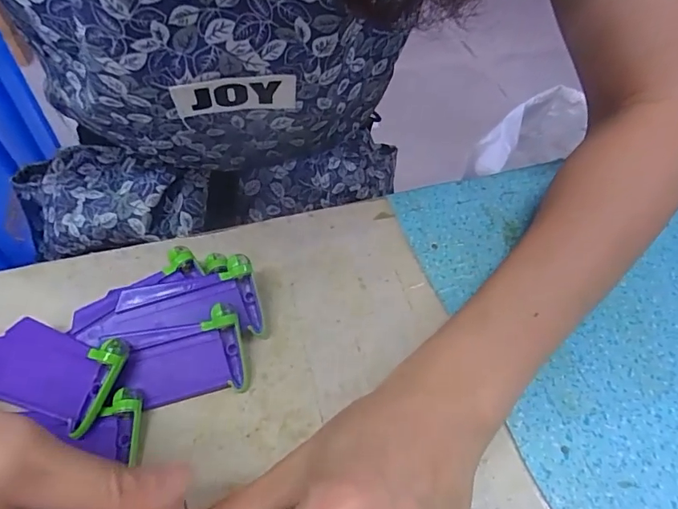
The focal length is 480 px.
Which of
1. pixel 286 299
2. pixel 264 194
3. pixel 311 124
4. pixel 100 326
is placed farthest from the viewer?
pixel 264 194

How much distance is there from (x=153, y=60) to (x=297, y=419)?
18.5 cm

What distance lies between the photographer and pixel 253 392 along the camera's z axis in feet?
0.79

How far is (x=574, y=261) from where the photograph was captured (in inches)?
8.99

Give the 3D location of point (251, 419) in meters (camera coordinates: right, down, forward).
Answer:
(-0.042, 0.080, 0.234)

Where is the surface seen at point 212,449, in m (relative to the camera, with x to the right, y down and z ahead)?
(-0.060, 0.092, 0.227)

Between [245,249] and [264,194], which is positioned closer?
[245,249]

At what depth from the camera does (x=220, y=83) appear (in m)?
0.25

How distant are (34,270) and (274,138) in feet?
0.53

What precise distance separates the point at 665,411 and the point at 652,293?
7.3 cm

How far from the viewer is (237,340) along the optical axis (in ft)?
0.80

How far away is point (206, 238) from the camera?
30.1cm

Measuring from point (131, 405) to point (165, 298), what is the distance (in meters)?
0.06

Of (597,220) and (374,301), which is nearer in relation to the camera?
(597,220)

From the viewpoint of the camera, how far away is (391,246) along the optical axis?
0.30m

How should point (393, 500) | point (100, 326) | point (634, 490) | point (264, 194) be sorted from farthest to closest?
point (264, 194) > point (100, 326) > point (634, 490) > point (393, 500)

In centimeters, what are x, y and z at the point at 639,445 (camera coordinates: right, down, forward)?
(14.3, 9.1, 22.1)

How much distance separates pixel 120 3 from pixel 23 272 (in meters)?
0.17

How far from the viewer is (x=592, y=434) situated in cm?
22.5

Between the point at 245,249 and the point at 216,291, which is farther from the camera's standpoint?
the point at 245,249

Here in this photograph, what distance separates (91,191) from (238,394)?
24.4 centimetres

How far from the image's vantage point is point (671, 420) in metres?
0.23

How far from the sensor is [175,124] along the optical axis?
0.926ft
